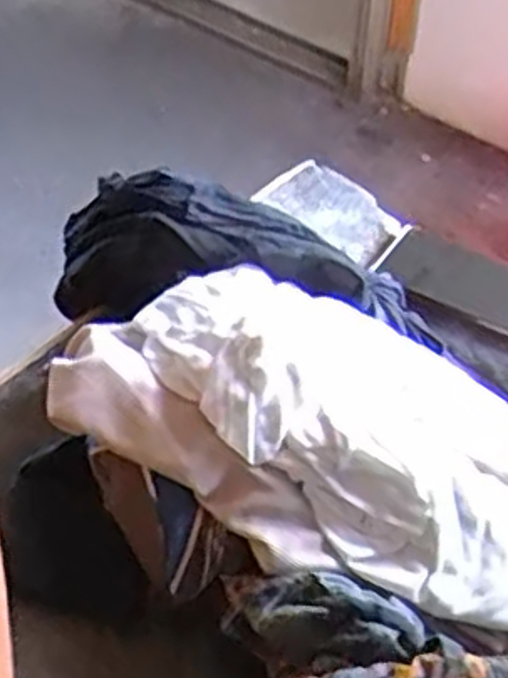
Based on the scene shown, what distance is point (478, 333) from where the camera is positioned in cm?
68.3

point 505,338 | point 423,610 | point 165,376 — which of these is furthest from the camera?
point 505,338

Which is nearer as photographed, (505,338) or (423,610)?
(423,610)

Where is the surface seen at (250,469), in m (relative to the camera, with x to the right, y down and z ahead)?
(-0.002, 0.067, 0.496)

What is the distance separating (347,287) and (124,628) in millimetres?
230

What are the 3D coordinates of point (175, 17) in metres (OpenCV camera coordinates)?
(-0.206, -0.852, 2.736)

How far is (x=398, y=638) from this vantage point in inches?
17.84

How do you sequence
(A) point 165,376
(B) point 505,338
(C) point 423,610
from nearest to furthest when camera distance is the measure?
(C) point 423,610, (A) point 165,376, (B) point 505,338

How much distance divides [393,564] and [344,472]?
0.178 ft

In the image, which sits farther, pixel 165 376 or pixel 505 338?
pixel 505 338

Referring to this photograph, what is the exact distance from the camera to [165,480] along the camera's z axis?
50.1 cm

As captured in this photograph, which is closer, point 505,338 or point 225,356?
point 225,356

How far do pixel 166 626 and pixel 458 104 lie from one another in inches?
79.59

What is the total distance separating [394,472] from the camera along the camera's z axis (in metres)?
0.49

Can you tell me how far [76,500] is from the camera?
22.12 inches

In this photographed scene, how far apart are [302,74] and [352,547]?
2.30 metres

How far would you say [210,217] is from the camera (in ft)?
2.07

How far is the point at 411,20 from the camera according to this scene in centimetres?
225.7

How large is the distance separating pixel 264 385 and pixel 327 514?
0.245ft

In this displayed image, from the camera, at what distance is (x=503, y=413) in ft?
1.80

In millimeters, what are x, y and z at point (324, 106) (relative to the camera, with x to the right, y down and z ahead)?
(189, -602, 2617)

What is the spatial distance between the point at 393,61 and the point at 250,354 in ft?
6.62

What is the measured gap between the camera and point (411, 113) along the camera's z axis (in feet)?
8.10
